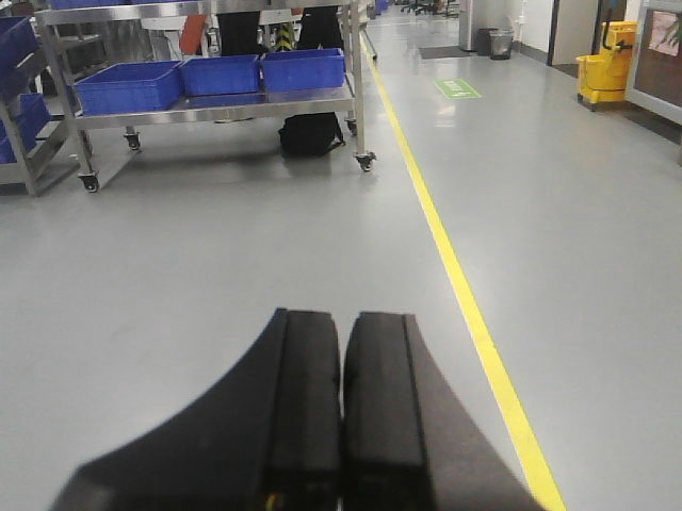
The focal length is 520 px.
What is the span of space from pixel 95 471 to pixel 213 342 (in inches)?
59.77

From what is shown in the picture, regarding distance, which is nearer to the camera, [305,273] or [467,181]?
[305,273]

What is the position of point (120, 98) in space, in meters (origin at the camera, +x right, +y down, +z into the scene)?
(-0.986, -0.639, 2.539)

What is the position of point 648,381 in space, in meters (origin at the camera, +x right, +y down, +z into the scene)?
(0.791, 0.370, 1.314)

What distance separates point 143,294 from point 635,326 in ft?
4.963

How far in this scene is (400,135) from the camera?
3.183 meters

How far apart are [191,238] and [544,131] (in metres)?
2.141

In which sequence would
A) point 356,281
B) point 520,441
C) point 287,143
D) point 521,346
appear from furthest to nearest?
1. point 287,143
2. point 356,281
3. point 521,346
4. point 520,441

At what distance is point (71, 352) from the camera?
1.526m

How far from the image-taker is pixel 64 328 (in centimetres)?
163.1

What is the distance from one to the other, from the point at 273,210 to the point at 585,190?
54.23 inches

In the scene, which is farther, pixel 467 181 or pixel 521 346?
pixel 467 181

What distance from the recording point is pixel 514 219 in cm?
211.8

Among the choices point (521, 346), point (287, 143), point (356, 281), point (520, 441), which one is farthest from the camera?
point (287, 143)

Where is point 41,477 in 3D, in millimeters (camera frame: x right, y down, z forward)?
(-621, 533, 1153)

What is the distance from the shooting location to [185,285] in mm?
1813

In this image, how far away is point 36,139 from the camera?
9.505 feet

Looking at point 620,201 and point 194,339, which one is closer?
point 194,339

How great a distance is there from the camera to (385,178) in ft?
8.530

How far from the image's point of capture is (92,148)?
328.8cm

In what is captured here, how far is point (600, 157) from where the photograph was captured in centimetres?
268.5

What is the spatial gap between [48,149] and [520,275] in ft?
7.956

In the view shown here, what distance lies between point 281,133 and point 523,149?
1.320 m
